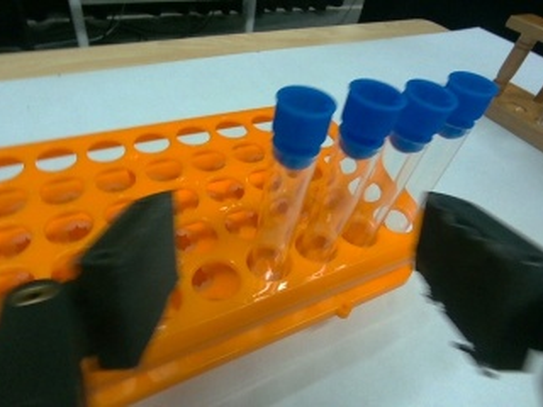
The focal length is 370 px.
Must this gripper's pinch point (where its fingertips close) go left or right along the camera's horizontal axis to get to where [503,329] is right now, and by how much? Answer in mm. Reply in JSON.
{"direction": "right", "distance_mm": 36}

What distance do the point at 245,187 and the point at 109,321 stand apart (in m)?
0.12

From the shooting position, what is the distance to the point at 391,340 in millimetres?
184

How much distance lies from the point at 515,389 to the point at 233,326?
0.14 m

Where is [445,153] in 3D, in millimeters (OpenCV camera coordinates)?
(66, -19, 140)

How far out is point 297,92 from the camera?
0.10 meters

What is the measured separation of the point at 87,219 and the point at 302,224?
0.09 m

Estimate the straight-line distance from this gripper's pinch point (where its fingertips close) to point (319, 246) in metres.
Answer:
0.04

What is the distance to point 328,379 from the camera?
16.6 centimetres

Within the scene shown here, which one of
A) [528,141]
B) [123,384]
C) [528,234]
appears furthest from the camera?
[528,141]

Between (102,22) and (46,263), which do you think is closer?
(46,263)

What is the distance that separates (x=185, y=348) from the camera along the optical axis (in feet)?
0.42

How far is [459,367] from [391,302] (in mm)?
42

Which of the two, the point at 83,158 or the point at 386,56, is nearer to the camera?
the point at 83,158

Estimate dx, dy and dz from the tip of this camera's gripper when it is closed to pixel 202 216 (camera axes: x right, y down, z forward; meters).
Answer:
(-0.037, -0.002, 0.046)

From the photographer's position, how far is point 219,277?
14.6cm

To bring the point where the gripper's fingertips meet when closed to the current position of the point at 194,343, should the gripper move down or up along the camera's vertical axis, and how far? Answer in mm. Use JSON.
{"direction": "down", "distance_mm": 41}

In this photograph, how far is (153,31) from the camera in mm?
1859

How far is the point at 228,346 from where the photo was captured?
0.483 feet

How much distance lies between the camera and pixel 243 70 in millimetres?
369

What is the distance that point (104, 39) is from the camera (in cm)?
171.5

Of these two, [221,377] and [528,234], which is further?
[528,234]

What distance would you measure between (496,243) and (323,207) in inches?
2.70

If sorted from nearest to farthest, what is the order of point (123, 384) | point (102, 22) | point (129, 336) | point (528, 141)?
point (129, 336), point (123, 384), point (528, 141), point (102, 22)

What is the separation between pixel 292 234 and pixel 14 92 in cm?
27.9

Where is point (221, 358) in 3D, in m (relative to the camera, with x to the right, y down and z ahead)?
(-0.020, 0.063, 0.148)

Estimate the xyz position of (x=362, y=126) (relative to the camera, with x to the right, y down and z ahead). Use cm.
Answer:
(2.5, -2.2, 10.4)
